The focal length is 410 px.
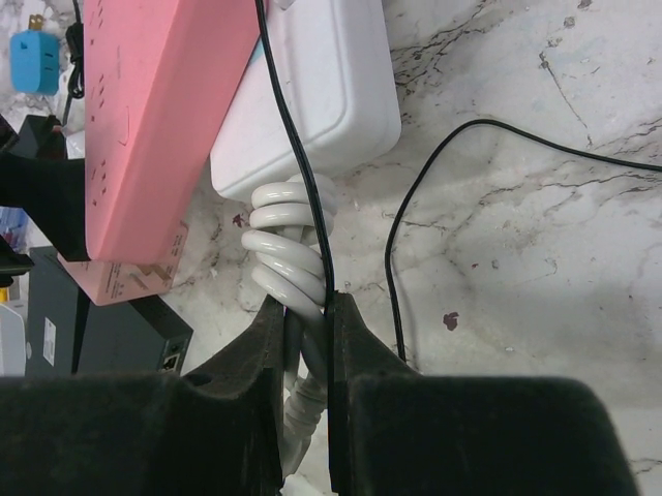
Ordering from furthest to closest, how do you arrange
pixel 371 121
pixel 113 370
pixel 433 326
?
1. pixel 113 370
2. pixel 433 326
3. pixel 371 121

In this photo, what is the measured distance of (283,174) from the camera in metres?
0.144

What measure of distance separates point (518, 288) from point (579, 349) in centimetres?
3.5

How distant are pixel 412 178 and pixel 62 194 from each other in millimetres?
201

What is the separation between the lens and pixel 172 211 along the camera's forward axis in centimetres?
17.8

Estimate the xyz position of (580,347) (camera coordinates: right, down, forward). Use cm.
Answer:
(10.5, 4.1, 17.0)

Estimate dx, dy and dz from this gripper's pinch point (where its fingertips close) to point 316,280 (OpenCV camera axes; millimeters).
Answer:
(0, -10, -19)

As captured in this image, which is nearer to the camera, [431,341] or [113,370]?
[431,341]

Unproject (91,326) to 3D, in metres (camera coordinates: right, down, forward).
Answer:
(-0.209, 0.065, 0.346)

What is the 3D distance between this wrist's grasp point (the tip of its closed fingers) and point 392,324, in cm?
8.1

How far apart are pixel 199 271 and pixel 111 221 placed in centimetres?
13.4

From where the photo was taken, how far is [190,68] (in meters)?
0.140

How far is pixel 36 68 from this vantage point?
14.66 inches

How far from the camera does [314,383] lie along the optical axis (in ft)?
0.431

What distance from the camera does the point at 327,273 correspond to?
5.18 inches

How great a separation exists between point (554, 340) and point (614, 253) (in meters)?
0.044

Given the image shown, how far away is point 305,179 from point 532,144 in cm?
10.6

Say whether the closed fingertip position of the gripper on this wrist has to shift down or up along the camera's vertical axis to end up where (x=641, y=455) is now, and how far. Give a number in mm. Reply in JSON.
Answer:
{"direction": "down", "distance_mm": 63}

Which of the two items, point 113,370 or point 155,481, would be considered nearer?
point 155,481

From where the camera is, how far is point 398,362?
0.083 meters

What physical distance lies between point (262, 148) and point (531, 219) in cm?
11.8

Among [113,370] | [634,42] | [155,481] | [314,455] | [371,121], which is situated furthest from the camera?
[113,370]

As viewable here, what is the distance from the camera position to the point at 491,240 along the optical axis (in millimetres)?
186

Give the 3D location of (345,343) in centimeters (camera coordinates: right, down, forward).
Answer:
(0.3, 2.2, 9.6)

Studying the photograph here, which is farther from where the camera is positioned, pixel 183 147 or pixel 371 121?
pixel 183 147

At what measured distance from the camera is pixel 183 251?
12.12 inches

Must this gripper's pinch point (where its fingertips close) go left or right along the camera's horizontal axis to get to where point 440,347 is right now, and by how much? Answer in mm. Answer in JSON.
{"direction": "right", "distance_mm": 59}
